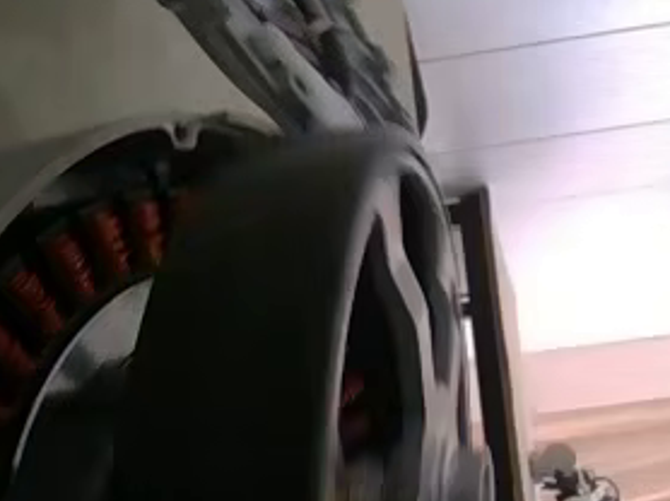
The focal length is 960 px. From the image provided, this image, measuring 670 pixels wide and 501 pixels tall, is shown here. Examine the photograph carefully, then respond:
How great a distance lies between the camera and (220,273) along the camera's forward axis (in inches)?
3.10

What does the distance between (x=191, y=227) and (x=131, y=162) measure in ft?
0.14

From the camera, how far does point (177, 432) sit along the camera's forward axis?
7.2 centimetres

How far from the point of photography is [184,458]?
7.1cm

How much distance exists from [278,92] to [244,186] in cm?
5.6

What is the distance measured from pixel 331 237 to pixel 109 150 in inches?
1.95

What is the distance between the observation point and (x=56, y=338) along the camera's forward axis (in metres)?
0.10

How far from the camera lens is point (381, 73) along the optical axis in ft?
0.59

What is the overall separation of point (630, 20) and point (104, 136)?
1.00m

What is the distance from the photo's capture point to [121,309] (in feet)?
0.38

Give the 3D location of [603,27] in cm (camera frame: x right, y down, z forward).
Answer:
(29.7, -24.7, 103.5)

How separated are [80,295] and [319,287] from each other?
4.4 cm

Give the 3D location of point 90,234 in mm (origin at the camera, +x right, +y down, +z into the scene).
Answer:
(-28, -2, 113)

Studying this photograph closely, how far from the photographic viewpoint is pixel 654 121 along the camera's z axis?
121.7 cm

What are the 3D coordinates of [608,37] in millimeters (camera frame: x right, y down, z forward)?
(306, -239, 1047)

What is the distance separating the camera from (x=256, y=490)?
0.227 feet

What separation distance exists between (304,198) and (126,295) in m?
0.04

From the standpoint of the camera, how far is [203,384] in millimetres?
74
